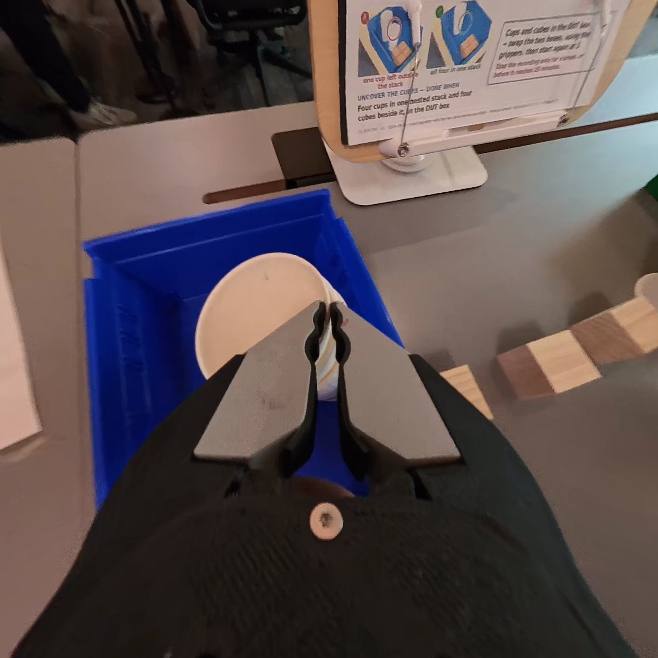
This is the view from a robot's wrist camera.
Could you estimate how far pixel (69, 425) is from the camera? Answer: 26.8 cm
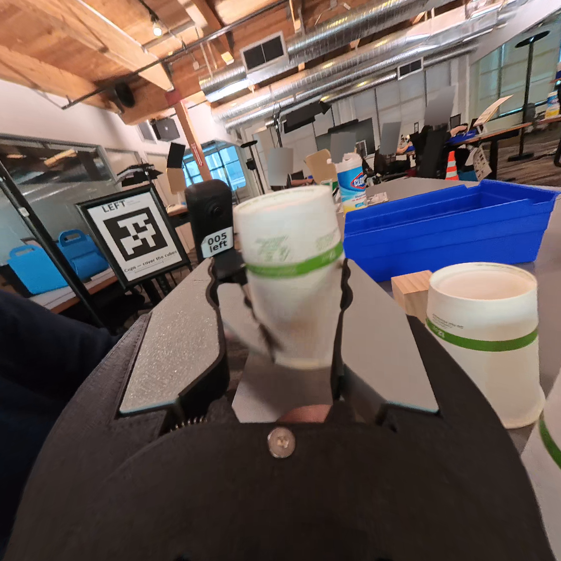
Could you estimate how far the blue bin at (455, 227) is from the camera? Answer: 35.5 cm
